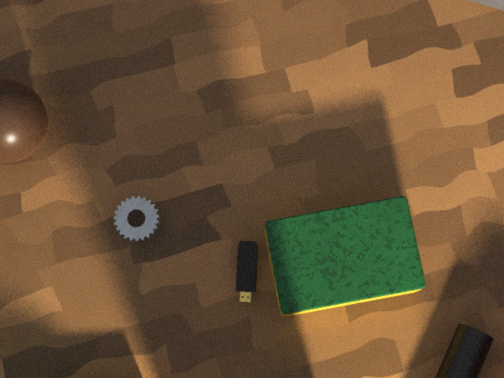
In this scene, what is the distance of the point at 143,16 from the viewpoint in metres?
0.696

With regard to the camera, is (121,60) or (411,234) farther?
(121,60)

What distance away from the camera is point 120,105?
68.4cm

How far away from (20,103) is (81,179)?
72 millimetres

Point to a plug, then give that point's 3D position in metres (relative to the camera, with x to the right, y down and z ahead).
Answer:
(246,270), at (-0.003, 0.055, 0.654)

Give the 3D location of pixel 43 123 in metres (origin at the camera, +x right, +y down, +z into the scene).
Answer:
(-0.138, -0.044, 0.647)

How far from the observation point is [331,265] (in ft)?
2.064

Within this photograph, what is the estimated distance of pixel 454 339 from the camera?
0.636 meters

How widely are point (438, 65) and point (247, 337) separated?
9.15 inches

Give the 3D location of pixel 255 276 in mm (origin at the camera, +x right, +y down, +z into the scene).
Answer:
(2, 58, 654)

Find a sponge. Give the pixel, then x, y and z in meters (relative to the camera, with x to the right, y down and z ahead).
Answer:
(344, 256), at (0.060, 0.044, 0.630)

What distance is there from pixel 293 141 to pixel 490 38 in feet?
0.521

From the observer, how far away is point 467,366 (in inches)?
24.63

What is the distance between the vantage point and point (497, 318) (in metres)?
0.656

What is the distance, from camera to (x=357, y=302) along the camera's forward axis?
2.141 feet

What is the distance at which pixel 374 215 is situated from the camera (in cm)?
63.5

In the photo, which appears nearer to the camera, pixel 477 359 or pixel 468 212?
pixel 477 359

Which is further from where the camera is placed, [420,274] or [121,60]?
[121,60]

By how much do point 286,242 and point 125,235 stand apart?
0.110 metres
